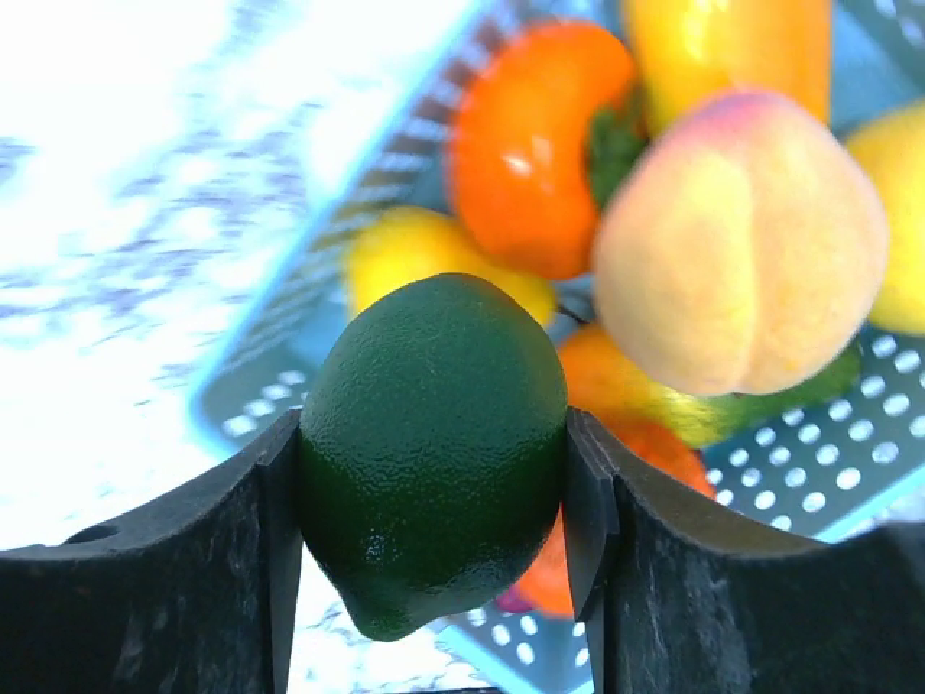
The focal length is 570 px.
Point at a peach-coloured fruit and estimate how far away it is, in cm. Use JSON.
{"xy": [743, 239], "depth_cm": 13.9}
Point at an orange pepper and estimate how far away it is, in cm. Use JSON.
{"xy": [698, 49], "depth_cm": 17.9}
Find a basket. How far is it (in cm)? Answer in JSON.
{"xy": [817, 470], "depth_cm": 21.9}
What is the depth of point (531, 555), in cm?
12.2
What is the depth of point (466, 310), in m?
0.128
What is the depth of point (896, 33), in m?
0.201
